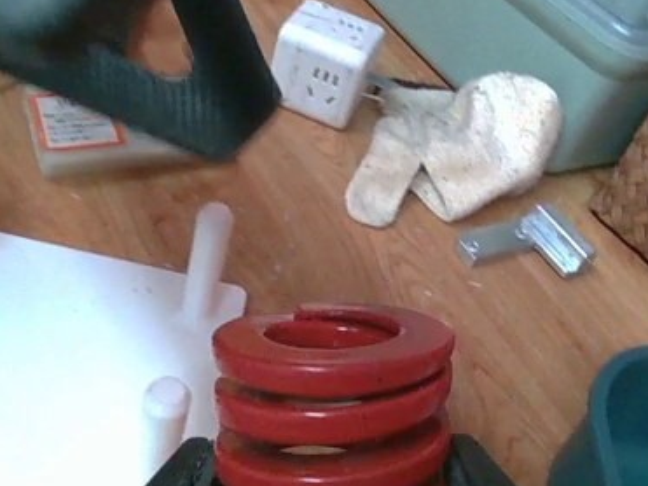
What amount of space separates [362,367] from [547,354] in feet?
1.01

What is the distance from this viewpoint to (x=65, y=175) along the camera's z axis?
1.155 ft

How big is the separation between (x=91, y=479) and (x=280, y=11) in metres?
0.41

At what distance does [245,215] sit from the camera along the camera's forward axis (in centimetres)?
36.7

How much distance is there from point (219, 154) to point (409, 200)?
0.32 m

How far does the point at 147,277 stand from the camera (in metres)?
0.30

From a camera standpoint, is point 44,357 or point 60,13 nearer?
point 60,13

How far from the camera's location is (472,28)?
0.48 meters

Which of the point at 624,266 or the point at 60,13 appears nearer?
the point at 60,13

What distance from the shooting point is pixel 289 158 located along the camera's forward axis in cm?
41.4

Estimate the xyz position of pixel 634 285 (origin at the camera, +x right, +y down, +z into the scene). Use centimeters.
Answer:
(19.0, 2.6, 41.1)

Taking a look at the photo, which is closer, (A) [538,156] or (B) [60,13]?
(B) [60,13]

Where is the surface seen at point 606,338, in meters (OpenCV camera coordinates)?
(0.156, 0.052, 0.372)

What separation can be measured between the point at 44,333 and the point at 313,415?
0.23 m

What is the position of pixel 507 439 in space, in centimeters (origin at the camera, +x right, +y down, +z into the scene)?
(8.4, 8.9, 30.9)

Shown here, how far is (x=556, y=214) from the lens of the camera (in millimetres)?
407

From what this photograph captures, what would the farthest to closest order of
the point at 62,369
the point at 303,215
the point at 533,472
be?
the point at 303,215 > the point at 533,472 > the point at 62,369

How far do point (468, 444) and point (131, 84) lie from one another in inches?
2.75

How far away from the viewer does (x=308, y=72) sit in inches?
16.58

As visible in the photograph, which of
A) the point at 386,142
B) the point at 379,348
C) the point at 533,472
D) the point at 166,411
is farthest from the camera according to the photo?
the point at 386,142

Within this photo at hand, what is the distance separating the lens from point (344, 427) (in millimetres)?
69

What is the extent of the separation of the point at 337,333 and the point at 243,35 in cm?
4.7

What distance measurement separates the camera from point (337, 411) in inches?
2.71
